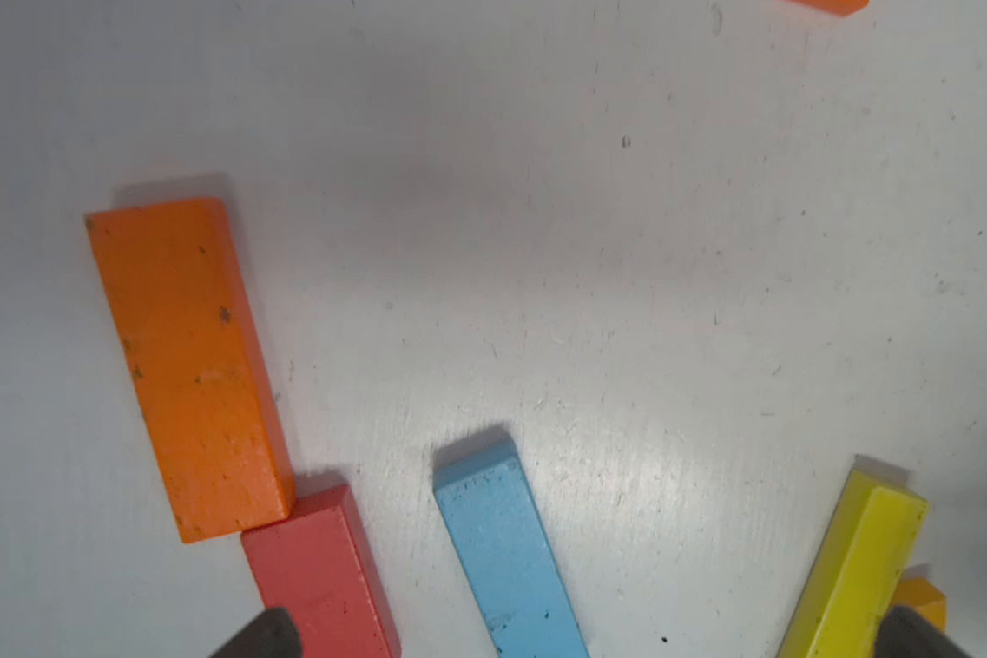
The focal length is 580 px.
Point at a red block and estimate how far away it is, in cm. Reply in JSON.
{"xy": [311, 556], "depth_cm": 18.1}
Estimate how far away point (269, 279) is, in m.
0.177
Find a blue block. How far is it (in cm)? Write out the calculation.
Pixel: (484, 498)
Edges: (473, 592), (554, 563)
Size in pixels = sqrt((554 - 473)^2 + (592 - 563)^2) = 86 px
Physical size: about 2.9 cm
Depth = focal length * physical size / size in pixels = 580 * 2.9 / 86 = 19.6 cm
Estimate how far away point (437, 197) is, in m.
0.185
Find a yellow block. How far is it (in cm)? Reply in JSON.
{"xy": [878, 520], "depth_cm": 22.9}
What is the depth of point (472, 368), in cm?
19.6
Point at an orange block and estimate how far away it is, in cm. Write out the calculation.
Pixel: (166, 255)
Edges: (152, 205), (237, 531)
Size in pixels = sqrt((237 - 152)^2 + (531 - 205)^2) = 337 px
Physical size: about 9.0 cm
Depth = focal length * physical size / size in pixels = 580 * 9.0 / 337 = 15.5 cm
